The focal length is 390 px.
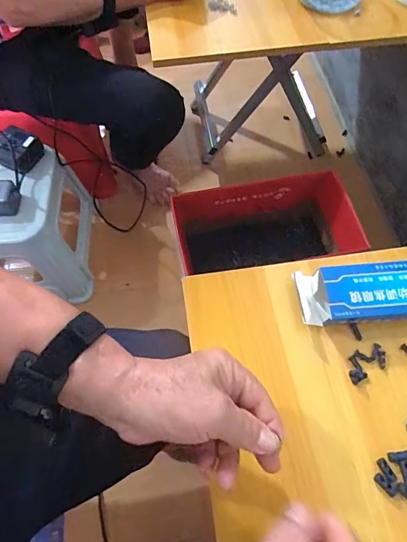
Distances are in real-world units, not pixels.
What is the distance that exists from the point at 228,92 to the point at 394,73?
0.483 m

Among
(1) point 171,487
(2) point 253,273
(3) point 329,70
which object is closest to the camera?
(2) point 253,273

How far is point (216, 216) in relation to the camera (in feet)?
3.123

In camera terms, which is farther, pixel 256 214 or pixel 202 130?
pixel 202 130

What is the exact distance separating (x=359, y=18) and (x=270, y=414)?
2.308 feet

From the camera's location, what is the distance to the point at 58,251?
876 millimetres

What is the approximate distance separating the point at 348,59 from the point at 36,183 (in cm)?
93.4

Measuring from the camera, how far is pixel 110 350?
0.287 meters

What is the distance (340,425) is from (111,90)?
0.642 m

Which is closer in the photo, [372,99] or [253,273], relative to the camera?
[253,273]

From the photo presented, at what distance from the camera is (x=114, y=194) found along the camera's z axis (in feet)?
3.694

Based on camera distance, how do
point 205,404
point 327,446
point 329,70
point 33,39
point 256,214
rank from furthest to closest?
point 329,70, point 256,214, point 33,39, point 327,446, point 205,404

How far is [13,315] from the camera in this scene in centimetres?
27.2

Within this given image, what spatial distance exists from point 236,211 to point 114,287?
359 mm

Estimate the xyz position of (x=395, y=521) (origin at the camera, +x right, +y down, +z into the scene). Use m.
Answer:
(0.157, 0.201, 0.353)

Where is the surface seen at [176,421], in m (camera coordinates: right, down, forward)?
(-0.018, 0.099, 0.278)

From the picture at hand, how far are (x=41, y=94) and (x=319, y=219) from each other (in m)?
0.690

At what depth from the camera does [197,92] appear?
1.226 meters

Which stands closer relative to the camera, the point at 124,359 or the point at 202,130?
the point at 124,359

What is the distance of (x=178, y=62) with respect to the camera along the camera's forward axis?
62.4 cm

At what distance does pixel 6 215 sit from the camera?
76.8 cm

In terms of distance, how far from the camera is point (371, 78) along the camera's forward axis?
109.9 centimetres

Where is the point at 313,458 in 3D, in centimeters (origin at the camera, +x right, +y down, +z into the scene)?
(9.8, 16.6, 37.8)
